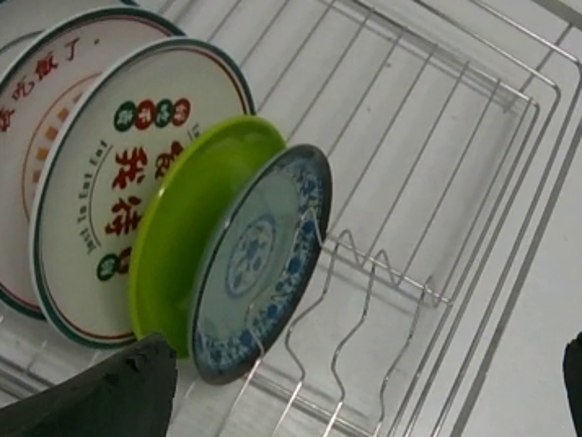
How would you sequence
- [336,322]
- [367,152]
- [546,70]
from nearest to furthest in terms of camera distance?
1. [336,322]
2. [367,152]
3. [546,70]

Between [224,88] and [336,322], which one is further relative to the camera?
[336,322]

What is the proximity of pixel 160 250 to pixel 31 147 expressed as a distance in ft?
0.243

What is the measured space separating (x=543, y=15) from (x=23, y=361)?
50.6 cm

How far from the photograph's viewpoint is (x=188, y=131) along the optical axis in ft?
1.255

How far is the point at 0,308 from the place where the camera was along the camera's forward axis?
43.0 centimetres

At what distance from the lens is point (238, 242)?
35.8 centimetres

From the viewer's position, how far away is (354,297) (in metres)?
0.455

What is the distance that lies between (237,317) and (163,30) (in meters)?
0.166

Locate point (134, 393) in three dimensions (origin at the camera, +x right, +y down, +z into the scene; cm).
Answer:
(-3.0, 3.4, 12.6)

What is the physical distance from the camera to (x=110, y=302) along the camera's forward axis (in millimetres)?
360

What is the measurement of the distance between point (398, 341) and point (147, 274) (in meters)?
0.200

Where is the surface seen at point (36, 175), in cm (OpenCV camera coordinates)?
(-11.7, -1.9, 31.3)

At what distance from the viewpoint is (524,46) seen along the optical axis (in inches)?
21.94

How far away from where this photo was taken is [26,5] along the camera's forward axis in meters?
0.332

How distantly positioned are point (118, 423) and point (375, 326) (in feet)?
1.131

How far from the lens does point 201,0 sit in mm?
528

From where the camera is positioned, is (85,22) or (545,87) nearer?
(85,22)

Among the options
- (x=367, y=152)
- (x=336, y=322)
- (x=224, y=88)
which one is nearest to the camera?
(x=224, y=88)

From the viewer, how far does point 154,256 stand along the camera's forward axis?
1.061ft

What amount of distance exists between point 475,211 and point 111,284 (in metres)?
0.277

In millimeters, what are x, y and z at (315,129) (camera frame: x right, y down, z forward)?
(17, -67, 501)

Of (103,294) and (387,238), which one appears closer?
(103,294)
